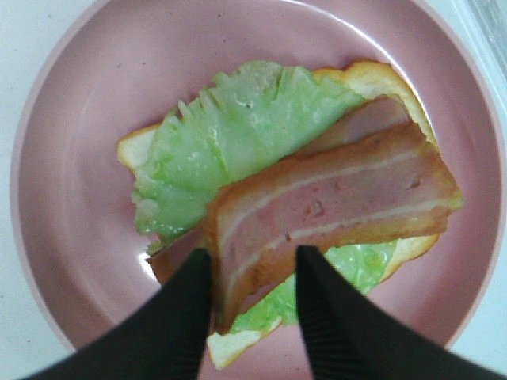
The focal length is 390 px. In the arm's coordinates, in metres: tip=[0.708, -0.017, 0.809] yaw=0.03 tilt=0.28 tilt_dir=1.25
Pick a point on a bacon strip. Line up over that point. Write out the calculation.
Bacon strip: at (381, 188)
Spot straight below the gripper: (251, 275)
Error right in the image ≈ 0.061 m
Error up in the image ≈ 0.022 m
Image right, in the arm's axes = (cos(yaw), sin(yaw)) = (cos(0.03), sin(0.03)) = (1.000, 0.030)
Image up, in the arm's axes = (-sin(yaw), cos(yaw)) = (-0.030, 1.000)
Move = error right · image right + error up · image up = 0.061 · (1.000, 0.030) + 0.022 · (-0.030, 1.000) = (0.060, 0.024) m
New position = tip + move = (0.708, -0.017) + (0.060, 0.024) = (0.768, 0.007) m
Length of the move = √(0.060² + 0.024²) = 0.065 m
Already lined up (within 0.02 m)? 0.065 ≥ 0.02, so no
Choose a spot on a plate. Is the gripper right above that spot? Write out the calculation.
Plate: at (132, 57)
Spot straight below the gripper: (251, 275)
Error right in the image ≈ -0.047 m
Error up in the image ≈ 0.077 m
Image right, in the arm's axes = (cos(yaw), sin(yaw)) = (cos(0.03), sin(0.03)) = (1.000, 0.030)
Image up, in the arm's axes = (-sin(yaw), cos(yaw)) = (-0.030, 1.000)
Move = error right · image right + error up · image up = -0.047 · (1.000, 0.030) + 0.077 · (-0.030, 1.000) = (-0.049, 0.076) m
New position = tip + move = (0.708, -0.017) + (-0.049, 0.076) = (0.659, 0.059) m
Length of the move = √((-0.049)² + 0.076²) = 0.090 m
Lined up (within 0.02 m)? 0.090 ≥ 0.02, so no
